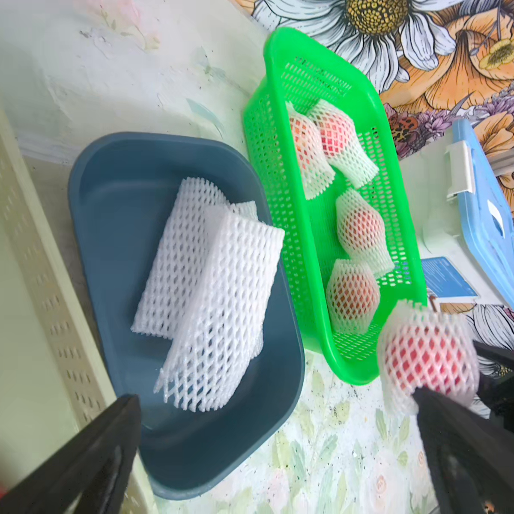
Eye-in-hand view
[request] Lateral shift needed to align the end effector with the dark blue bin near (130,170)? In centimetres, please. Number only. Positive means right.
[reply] -13.0
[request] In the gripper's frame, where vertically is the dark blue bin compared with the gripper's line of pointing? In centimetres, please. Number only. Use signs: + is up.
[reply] 3.3
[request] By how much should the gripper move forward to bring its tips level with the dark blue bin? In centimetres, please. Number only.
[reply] 18.6
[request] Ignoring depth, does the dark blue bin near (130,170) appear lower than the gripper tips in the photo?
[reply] no
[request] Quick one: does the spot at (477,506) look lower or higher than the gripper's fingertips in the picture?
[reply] lower
